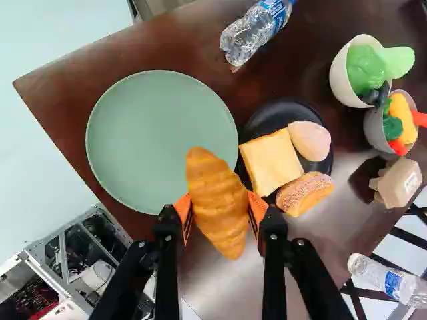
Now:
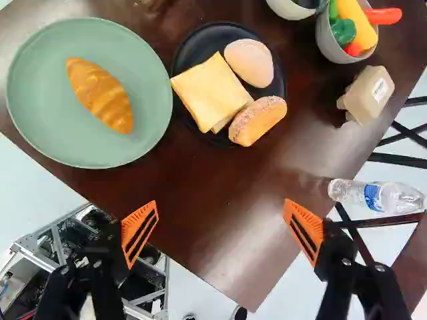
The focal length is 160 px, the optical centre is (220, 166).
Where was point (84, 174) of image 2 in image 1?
[138, 215]
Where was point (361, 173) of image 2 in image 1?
hidden
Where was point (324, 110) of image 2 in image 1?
[357, 185]
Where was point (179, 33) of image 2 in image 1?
[253, 100]
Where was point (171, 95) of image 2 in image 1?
[236, 157]
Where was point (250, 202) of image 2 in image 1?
hidden
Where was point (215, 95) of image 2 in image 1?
[275, 166]
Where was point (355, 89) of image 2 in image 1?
[391, 177]
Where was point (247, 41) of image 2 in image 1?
[312, 123]
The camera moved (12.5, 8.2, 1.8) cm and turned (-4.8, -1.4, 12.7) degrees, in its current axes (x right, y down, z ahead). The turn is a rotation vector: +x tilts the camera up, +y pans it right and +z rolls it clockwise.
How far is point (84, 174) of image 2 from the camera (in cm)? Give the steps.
In image 1: (138, 215)
Lens distortion: small
Corrected for the turn = (138, 215) rotated by (4.8, 1.4, -12.7) degrees = (156, 216)
Parallax in x = 156 - 84 = 72 px
Pixels from centre = 156 - 220 = -64 px
Depth = (focal length * move right - pixels from centre * move ahead) / parallax = (160 * 12.5 - (-64) * 1.8) / 72 = (2000 - (-115.2)) / 72 = 2115.2 / 72 = 29.4 cm
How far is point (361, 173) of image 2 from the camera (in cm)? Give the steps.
In image 1: hidden, so can't triangulate
Estimated depth ≈ 144.9 cm
